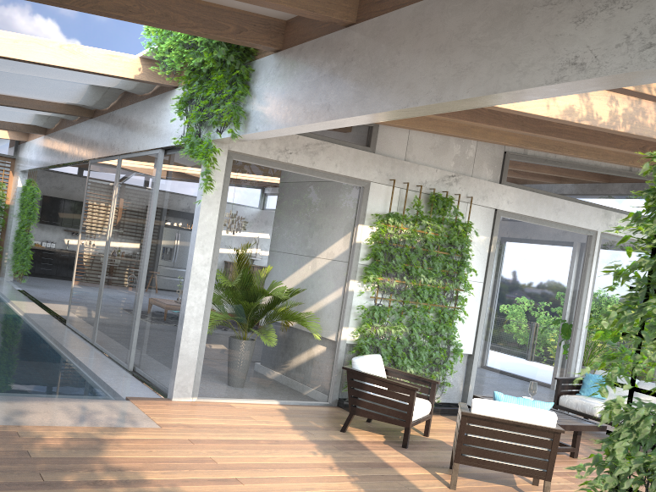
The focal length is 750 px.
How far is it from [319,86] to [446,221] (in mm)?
3792

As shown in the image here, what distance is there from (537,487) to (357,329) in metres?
2.85

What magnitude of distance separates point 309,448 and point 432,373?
290 cm

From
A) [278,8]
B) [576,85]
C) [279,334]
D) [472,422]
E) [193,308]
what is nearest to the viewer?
[576,85]

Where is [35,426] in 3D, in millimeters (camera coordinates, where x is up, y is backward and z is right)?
(-1452, -5941, -2359)

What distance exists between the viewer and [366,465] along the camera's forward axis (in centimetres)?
633

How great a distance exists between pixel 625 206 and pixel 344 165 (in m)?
4.91

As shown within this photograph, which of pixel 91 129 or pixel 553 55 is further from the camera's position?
pixel 91 129

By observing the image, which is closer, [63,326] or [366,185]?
[366,185]

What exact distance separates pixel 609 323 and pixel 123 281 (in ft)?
24.7

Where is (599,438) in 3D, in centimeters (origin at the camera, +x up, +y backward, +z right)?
(-238, -928, 336)

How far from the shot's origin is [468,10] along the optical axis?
14.6ft

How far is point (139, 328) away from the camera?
30.1 ft

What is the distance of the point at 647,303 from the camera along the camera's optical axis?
3108 mm

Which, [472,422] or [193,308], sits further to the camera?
[193,308]

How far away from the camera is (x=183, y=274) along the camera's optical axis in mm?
8124

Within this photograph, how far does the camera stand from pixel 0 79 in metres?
10.3

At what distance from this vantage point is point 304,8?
5.34 meters

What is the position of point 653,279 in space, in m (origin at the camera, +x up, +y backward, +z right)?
(-0.14, -3.21, 1.38)

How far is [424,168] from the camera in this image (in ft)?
29.9

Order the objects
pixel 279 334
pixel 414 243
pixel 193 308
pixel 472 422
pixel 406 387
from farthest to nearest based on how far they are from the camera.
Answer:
pixel 414 243 → pixel 279 334 → pixel 193 308 → pixel 406 387 → pixel 472 422

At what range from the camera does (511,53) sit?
13.4ft

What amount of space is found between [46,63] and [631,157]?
24.5 ft
